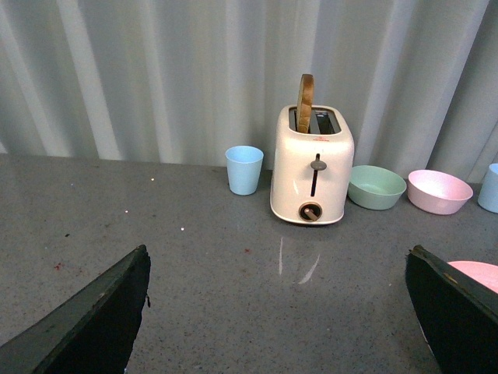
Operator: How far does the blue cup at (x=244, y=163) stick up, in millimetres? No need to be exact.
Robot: 79
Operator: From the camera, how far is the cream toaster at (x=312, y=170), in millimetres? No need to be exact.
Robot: 489
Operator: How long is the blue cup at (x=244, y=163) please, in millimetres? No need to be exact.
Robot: 106
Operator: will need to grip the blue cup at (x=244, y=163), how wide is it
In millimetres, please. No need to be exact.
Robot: 65
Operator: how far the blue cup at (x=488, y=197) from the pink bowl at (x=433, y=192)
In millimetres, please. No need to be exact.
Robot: 97
